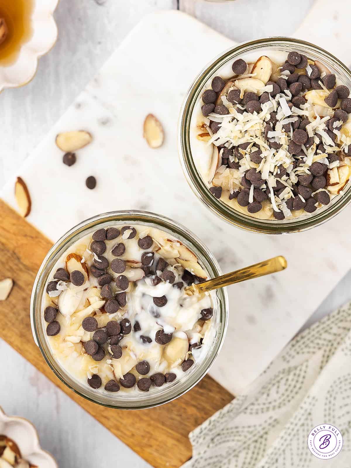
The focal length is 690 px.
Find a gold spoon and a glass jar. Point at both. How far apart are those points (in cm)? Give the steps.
Gold spoon: at (239, 275), depth ≈ 29.3 cm
Glass jar: at (155, 393), depth ≈ 34.2 cm
Gap across the image ≈ 7.2 cm
Depth gap = 34.2 - 29.3 = 4.9 cm
Total distance = √(gap across the image² + depth gap²) = √(7.2² + 4.9²) = 8.7 cm
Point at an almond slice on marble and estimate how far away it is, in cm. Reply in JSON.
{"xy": [22, 197], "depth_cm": 38.2}
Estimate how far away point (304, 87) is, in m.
0.330
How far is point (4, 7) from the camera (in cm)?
40.0
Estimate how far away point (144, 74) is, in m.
0.380
